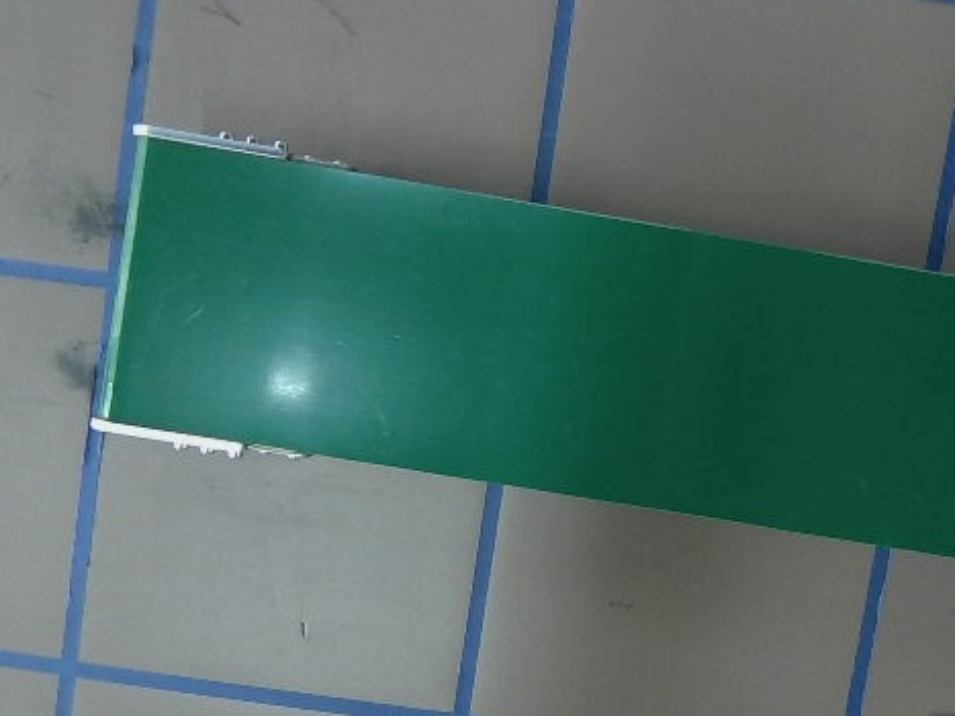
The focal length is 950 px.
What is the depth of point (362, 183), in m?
0.49
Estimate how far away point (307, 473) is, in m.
0.58
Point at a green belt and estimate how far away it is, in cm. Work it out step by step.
Location: (311, 307)
Opposite edges: (648, 507), (694, 232)
Apparent size = √((694 − 648)² + (507 − 232)²) = 279 px
Real size ≈ 14.8 cm
Depth = focal length × real size / apparent size = 950 × 14.8 / 279 = 50.4 cm
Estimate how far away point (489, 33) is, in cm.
56.2
